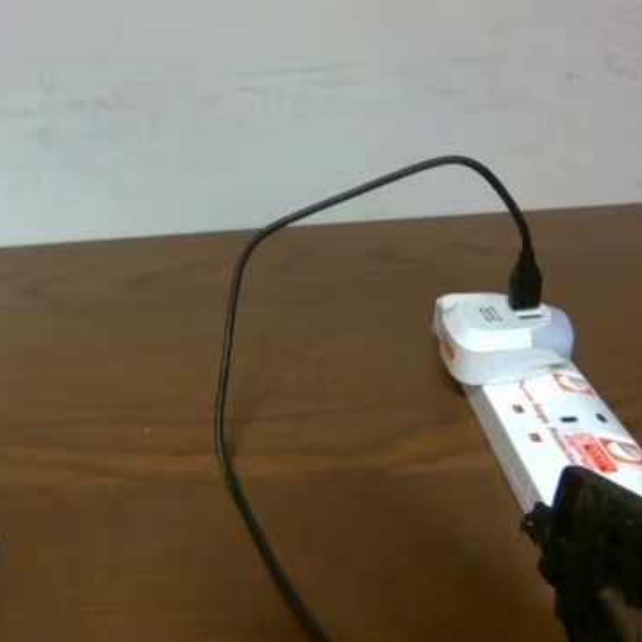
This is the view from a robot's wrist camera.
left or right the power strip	Right.
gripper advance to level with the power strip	17.8 cm.
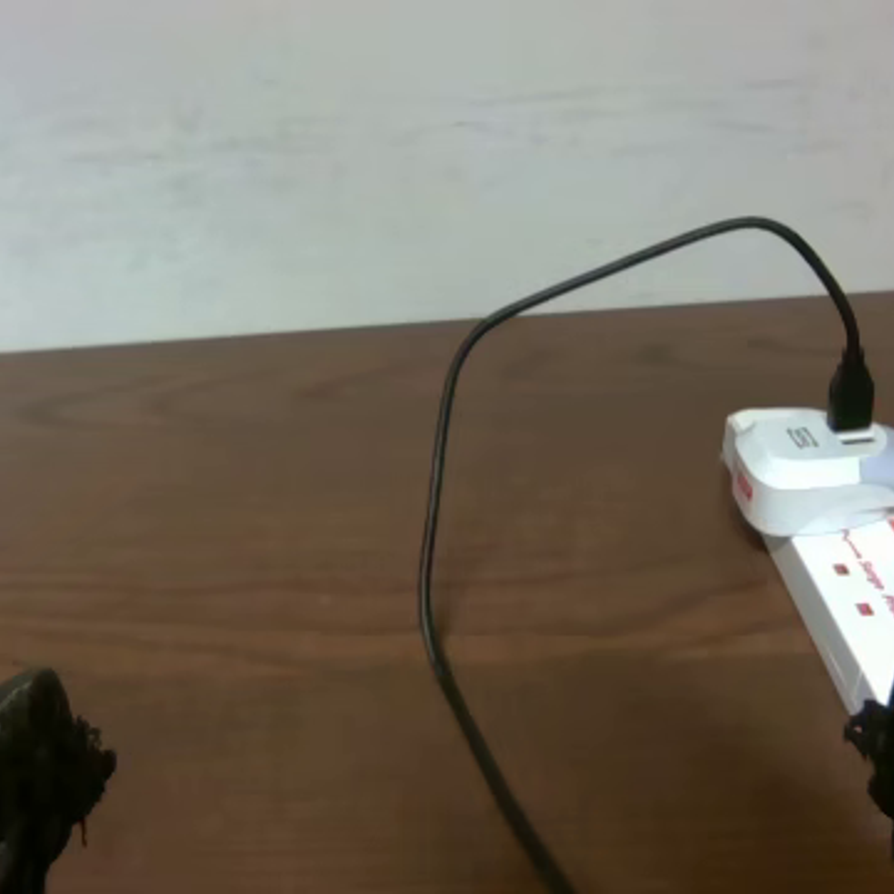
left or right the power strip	Right.
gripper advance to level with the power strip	17.8 cm.
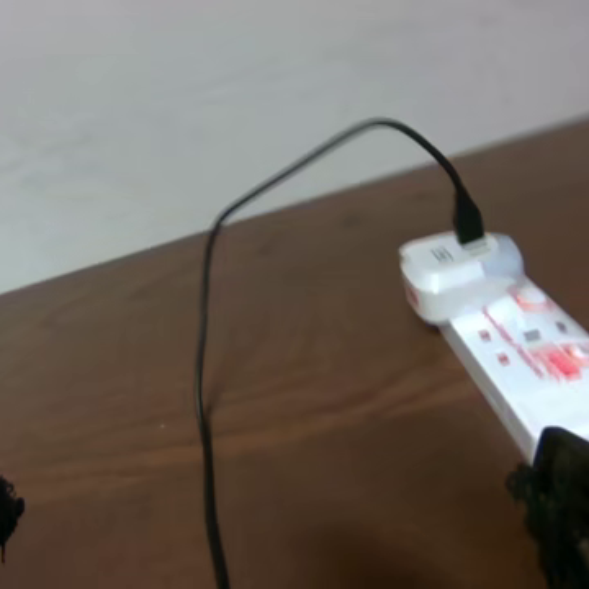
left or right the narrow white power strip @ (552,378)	Right.
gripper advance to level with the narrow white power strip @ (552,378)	15.7 cm.
